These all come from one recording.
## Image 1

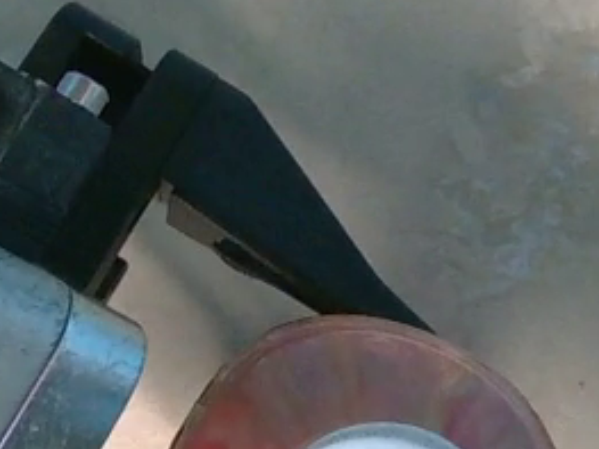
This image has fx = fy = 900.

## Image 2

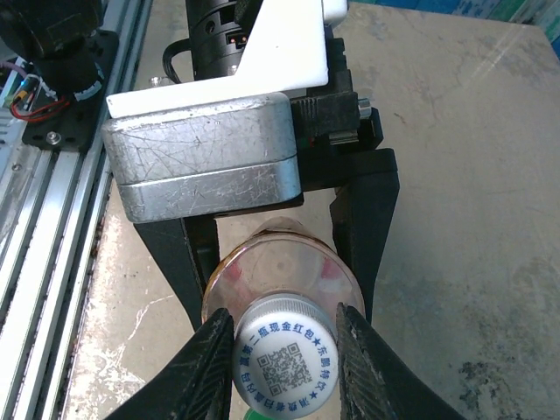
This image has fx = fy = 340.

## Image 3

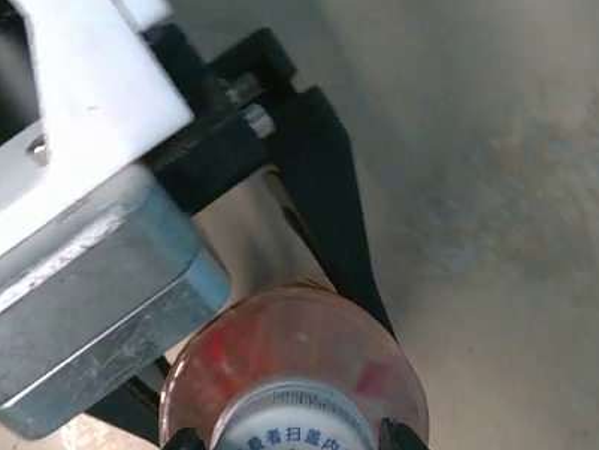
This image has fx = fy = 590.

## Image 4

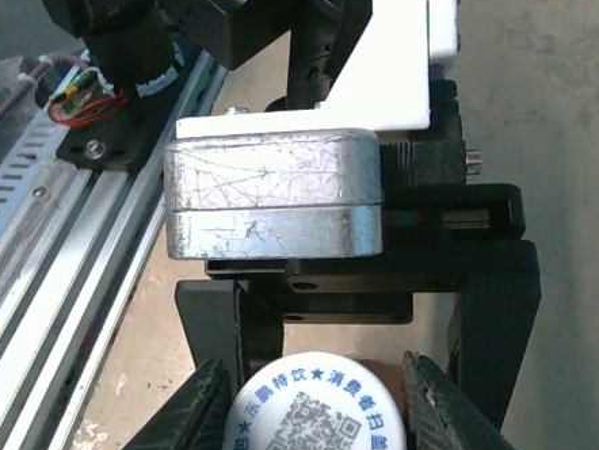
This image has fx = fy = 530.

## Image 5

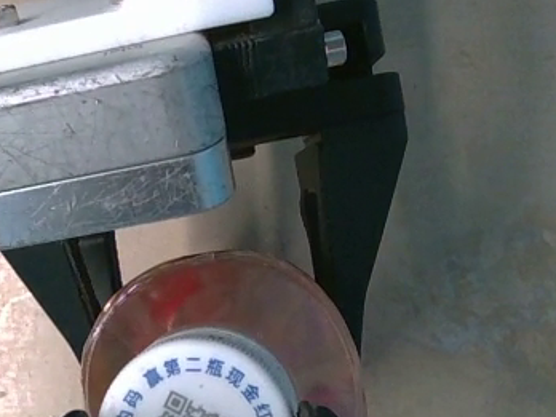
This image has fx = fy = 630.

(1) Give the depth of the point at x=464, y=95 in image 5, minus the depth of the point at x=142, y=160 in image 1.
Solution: 15.4 centimeters
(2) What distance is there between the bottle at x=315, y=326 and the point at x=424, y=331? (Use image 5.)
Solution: About 15.2 centimeters
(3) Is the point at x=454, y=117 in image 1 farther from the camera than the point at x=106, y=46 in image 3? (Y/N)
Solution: Y
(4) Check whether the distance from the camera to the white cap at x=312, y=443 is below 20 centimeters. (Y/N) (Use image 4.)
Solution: Y
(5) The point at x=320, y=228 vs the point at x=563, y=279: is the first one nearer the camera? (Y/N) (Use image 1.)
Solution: Y
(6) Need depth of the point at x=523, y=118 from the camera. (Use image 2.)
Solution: About 52.9 centimeters
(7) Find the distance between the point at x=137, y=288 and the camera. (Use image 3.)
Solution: About 8.3 centimeters
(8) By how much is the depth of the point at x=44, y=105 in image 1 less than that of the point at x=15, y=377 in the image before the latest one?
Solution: 18.6 centimeters
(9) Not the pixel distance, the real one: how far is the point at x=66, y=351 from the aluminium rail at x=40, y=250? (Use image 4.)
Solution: About 8.2 centimeters
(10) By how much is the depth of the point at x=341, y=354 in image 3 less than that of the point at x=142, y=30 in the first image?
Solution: 16.4 centimeters
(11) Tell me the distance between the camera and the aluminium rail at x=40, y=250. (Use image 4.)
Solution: About 35.8 centimeters
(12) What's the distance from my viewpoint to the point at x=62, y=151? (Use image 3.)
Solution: About 8.3 centimeters
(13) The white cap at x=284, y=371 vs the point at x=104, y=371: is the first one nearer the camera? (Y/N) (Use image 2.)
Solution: Y
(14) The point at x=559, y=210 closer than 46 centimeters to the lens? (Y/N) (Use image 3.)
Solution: Y
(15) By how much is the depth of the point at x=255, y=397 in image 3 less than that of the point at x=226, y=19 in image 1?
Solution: 20.5 centimeters
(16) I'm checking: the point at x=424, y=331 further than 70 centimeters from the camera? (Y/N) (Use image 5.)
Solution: N
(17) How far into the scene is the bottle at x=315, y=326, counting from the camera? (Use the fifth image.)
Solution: About 13.8 centimeters
